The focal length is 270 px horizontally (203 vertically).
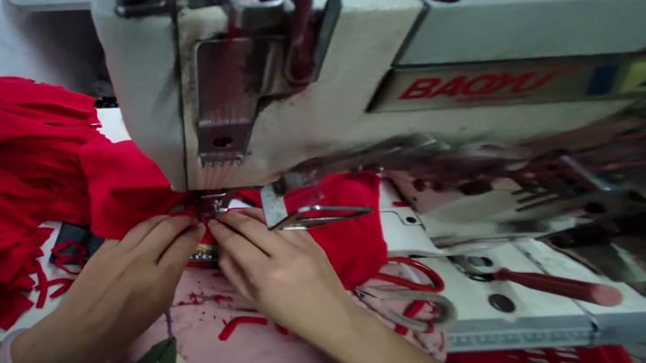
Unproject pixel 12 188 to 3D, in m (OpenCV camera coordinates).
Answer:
(-0.337, 0.007, 0.196)

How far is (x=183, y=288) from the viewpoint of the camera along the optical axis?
26.1cm

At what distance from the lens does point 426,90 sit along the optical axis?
0.379 ft

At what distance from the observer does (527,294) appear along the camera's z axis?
0.445 meters

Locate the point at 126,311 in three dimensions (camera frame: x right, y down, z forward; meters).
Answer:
(-0.110, 0.108, 0.131)

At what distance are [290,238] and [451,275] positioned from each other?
27.6 centimetres

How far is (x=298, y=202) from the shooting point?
27.2 centimetres

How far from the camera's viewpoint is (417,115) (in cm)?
12.9

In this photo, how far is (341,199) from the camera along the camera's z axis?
0.292m

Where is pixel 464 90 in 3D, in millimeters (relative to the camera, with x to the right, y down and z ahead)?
(40, -39, 121)

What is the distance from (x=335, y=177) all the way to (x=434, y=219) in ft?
0.327

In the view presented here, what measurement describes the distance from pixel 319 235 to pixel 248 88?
8.00 inches

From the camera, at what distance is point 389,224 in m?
0.311

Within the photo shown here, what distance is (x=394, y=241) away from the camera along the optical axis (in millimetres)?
297

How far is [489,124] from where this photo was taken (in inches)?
5.84
